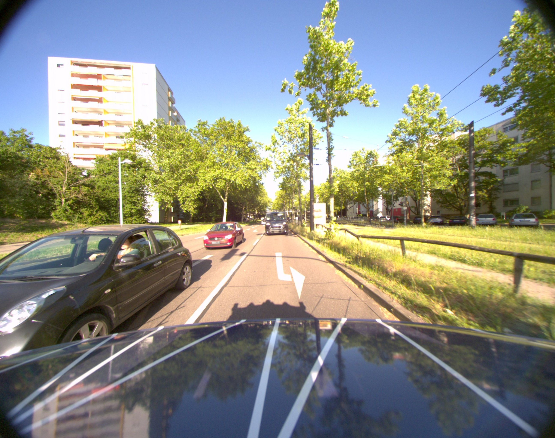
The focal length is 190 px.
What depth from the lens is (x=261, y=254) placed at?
9.13 metres

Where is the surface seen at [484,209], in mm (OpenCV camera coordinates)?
(42152, -2362, 39995)

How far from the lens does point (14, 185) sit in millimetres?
16869

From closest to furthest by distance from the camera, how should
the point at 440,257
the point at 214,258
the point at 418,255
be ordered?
1. the point at 440,257
2. the point at 418,255
3. the point at 214,258

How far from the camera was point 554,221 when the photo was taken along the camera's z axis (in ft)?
75.3

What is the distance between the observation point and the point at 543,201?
104ft

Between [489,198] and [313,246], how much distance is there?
152 ft

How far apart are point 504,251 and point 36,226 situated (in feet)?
101

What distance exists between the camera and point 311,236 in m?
13.0

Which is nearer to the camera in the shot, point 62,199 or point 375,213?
point 62,199

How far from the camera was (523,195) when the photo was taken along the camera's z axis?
34026mm

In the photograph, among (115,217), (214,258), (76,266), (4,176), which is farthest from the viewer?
(115,217)

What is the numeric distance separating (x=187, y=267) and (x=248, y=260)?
3453mm

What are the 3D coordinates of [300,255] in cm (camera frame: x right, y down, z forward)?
(97, 151, 868)

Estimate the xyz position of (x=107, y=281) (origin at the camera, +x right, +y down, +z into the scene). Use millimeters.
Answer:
(-2156, 756, 2460)

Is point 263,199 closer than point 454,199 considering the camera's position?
No

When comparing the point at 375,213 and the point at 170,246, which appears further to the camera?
the point at 375,213

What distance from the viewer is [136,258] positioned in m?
3.25

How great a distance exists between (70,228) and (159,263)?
74.6ft

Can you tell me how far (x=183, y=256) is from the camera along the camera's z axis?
4500 mm

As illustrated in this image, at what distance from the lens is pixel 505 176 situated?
36424 mm

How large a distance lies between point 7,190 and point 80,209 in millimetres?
4713

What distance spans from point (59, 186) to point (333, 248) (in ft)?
87.3
